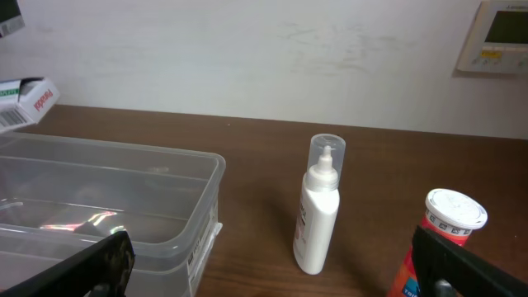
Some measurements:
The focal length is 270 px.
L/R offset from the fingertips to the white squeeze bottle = right by 0.050m
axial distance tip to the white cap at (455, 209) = 0.068m
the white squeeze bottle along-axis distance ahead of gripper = 0.125m
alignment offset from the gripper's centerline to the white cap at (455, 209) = right by 0.125m, down by 0.036m
